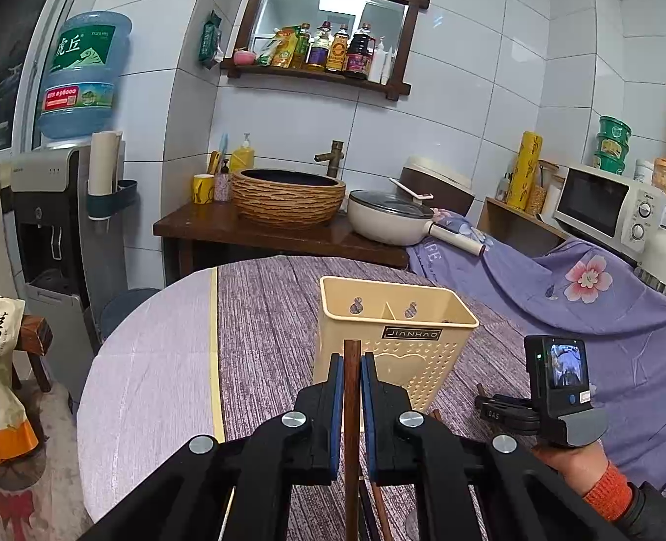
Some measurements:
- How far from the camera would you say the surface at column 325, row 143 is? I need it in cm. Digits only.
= 117.7
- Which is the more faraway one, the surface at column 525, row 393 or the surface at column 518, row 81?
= surface at column 518, row 81
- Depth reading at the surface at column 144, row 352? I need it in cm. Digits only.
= 34.2
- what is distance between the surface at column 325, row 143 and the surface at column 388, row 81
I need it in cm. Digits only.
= 37.6
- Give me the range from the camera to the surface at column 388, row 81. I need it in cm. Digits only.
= 103.9
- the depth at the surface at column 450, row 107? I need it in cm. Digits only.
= 112.1
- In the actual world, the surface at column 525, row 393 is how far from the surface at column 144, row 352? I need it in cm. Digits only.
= 56.8
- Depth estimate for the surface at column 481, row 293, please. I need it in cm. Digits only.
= 80.9
